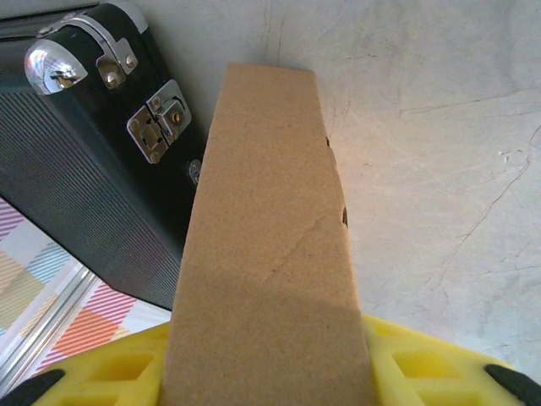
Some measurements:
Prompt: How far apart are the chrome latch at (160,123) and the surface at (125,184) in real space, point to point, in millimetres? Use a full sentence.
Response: The distance of the chrome latch at (160,123) from the surface at (125,184) is about 36mm.

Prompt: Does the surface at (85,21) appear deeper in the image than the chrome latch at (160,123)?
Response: Nope

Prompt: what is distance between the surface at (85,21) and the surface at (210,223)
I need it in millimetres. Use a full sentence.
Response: The distance of the surface at (85,21) from the surface at (210,223) is about 114mm.

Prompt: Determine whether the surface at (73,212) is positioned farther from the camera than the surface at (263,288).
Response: Yep

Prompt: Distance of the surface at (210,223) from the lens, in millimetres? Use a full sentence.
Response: The scene depth at the surface at (210,223) is 84mm.

